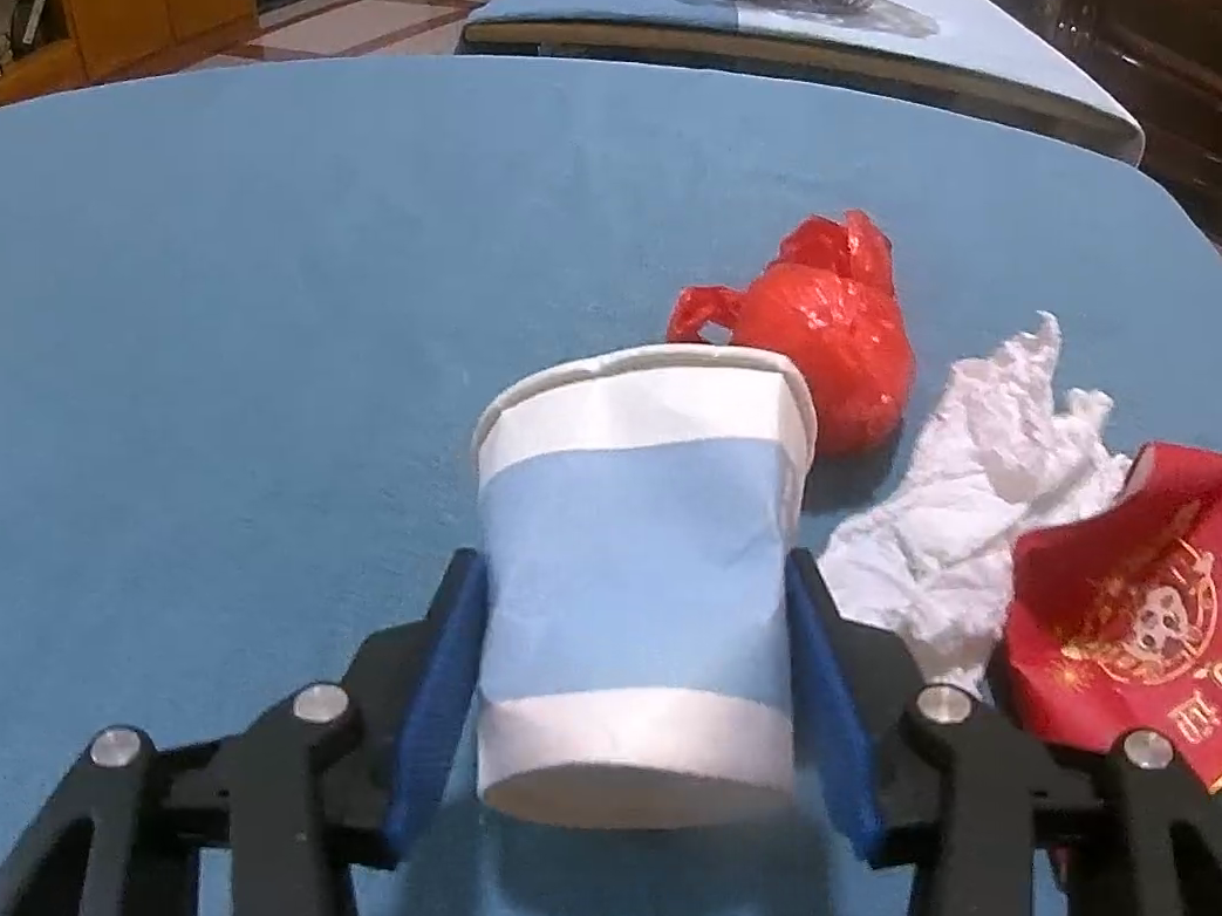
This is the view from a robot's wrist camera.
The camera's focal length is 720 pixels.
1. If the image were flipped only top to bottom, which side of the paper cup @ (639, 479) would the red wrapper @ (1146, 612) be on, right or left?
Right.
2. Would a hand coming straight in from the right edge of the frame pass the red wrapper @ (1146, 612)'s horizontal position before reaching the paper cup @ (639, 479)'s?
Yes.
